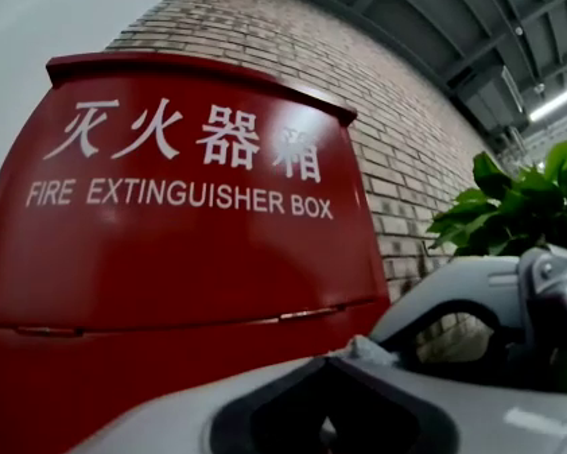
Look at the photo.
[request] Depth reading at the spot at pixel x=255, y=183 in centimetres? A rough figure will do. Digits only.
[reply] 16
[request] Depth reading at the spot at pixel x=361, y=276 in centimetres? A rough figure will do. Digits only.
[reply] 16
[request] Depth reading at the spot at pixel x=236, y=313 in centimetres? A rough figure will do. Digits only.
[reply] 12
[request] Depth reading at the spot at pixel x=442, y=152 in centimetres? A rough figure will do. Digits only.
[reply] 92
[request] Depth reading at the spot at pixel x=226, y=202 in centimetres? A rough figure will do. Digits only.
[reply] 14
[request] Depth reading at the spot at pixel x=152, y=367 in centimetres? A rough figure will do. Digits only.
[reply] 9
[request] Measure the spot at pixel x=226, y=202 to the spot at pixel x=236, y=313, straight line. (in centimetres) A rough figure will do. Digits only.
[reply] 7
